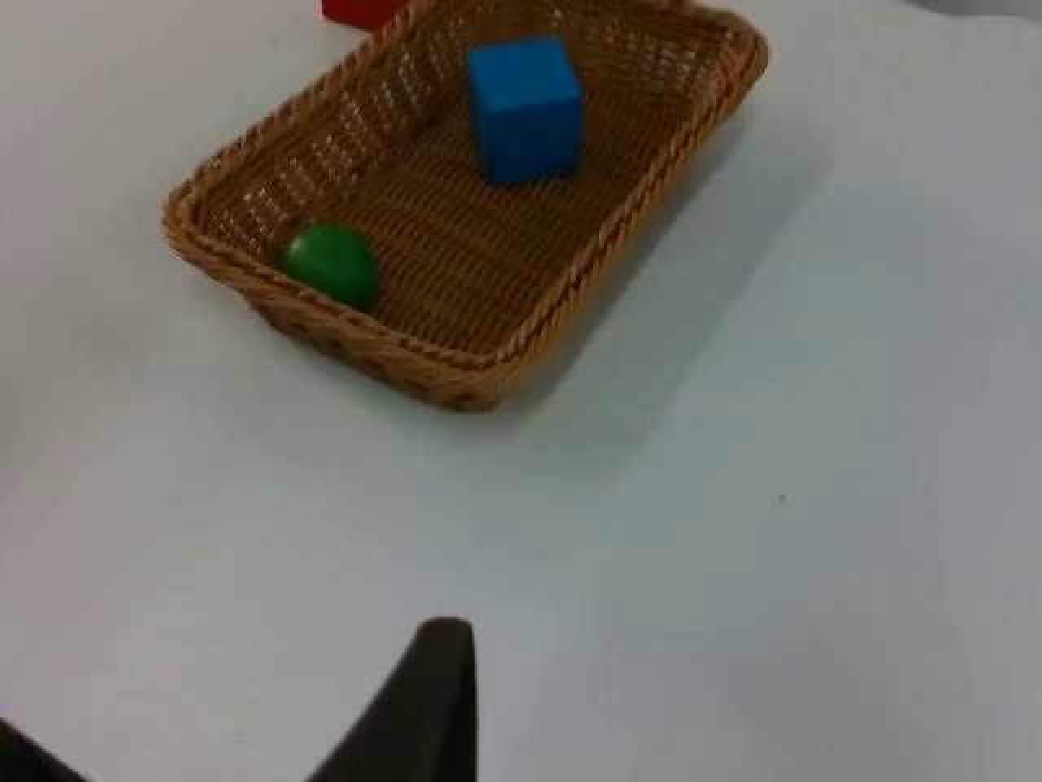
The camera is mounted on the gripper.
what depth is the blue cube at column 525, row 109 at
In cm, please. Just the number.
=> 49.6
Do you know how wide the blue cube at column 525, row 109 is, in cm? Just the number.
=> 5.8
